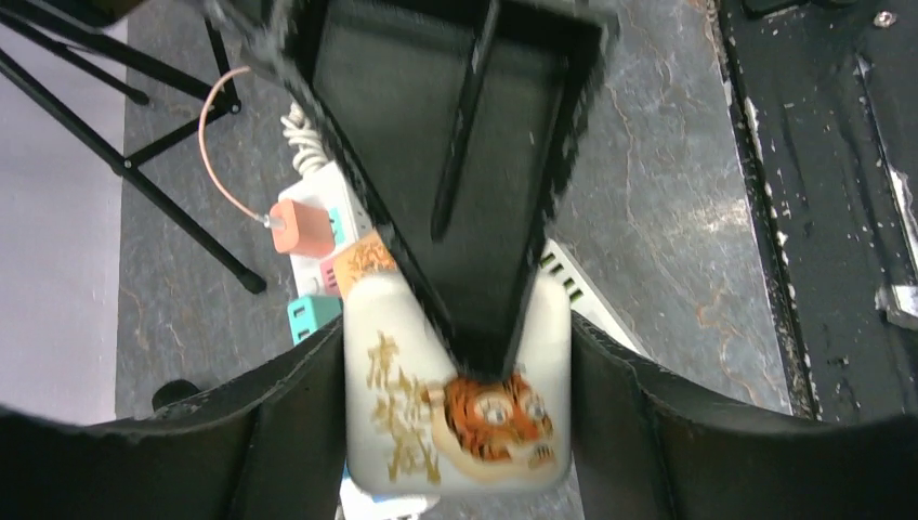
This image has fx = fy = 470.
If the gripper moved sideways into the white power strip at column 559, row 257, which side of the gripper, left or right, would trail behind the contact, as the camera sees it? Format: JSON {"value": "left"}
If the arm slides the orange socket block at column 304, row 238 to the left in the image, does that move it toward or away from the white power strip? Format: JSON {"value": "away from"}
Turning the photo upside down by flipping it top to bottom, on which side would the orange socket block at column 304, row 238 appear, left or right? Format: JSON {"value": "left"}
